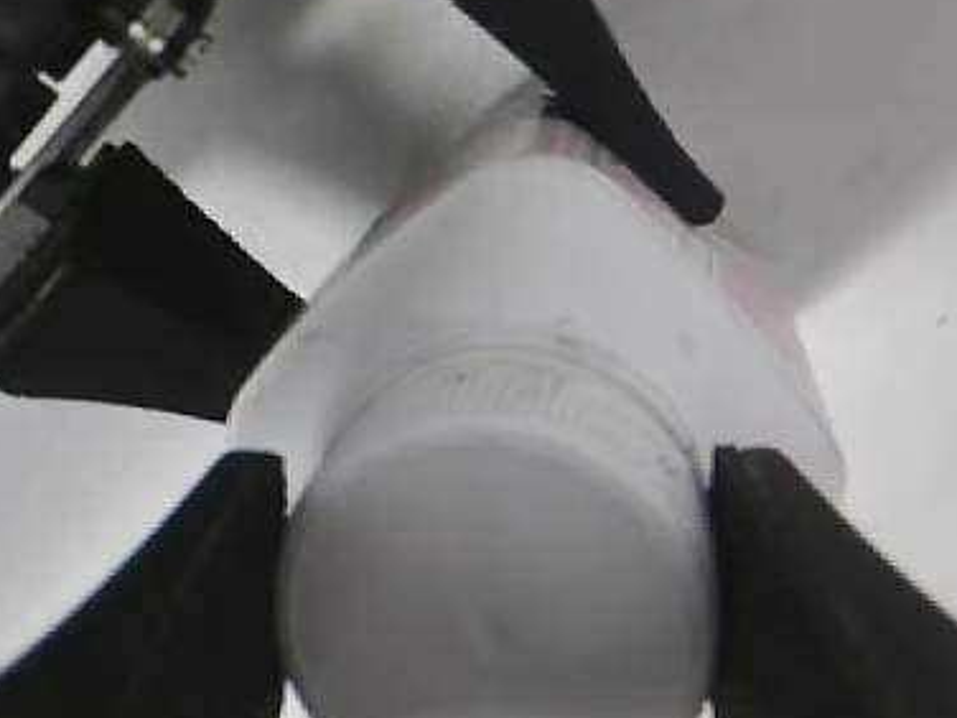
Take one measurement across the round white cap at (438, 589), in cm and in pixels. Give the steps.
Actual size ≈ 3.8 cm
Edge pixels: (282, 598), (712, 575)
Apparent size = √((712 − 282)² + (598 − 575)²) = 431 px
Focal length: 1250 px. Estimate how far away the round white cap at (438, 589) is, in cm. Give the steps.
Distance from the camera = focal length × actual size / apparent size = 1250 × 3.8 / 431 = 11.0 cm
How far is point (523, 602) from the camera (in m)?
0.108
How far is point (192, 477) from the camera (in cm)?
25.3
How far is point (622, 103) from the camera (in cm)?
16.8
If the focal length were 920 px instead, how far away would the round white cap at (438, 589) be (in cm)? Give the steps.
Distance from the camera = focal length × actual size / apparent size = 920 × 3.8 / 431 = 8.1 cm
